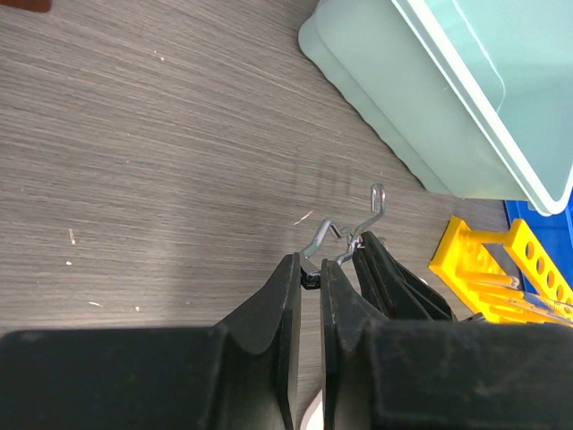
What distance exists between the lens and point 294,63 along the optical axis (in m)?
0.359

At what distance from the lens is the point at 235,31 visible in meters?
0.329

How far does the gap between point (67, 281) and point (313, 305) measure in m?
0.204

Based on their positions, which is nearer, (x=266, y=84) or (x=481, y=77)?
(x=266, y=84)

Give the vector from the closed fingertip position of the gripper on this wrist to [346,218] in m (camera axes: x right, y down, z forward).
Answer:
(0.053, -0.015, 0.242)

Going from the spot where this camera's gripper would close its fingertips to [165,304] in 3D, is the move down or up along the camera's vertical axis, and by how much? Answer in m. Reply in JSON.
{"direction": "down", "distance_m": 0.049}

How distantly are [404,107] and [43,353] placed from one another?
13.46 inches

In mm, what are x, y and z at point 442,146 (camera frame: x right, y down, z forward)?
(146, -64, 349)

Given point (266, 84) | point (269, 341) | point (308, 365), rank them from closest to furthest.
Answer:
point (269, 341) → point (266, 84) → point (308, 365)

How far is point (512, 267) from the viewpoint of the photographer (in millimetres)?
563

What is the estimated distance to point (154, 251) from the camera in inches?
11.64

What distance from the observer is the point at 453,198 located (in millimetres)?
486

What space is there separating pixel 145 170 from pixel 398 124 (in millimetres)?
226

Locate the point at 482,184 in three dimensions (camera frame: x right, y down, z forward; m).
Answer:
(0.191, -0.030, 0.363)

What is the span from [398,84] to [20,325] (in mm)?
318

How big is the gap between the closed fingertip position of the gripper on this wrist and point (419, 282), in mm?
147

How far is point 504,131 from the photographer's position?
0.287 meters

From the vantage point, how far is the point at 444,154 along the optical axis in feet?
1.180

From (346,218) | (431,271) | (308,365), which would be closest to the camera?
(308,365)

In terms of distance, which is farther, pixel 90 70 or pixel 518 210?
pixel 518 210

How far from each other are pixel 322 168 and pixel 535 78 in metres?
0.296

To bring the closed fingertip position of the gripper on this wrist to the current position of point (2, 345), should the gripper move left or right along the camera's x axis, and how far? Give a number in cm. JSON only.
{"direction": "left", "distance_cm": 3.3}

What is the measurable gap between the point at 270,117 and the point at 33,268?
0.690 ft

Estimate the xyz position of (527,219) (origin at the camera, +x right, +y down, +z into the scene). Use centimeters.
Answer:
(34.7, 0.7, 52.9)

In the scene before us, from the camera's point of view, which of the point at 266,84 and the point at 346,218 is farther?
the point at 346,218

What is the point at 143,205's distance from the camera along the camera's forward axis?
292mm

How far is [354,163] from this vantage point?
39.7 cm
